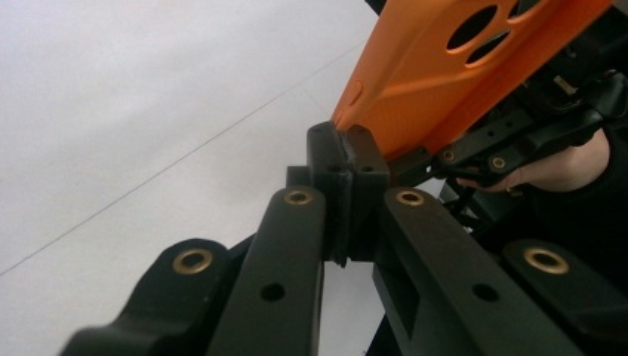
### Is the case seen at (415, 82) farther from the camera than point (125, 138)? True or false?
false

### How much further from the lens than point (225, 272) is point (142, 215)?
140 millimetres

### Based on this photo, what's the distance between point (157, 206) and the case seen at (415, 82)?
176 millimetres

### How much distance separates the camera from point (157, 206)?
210 millimetres

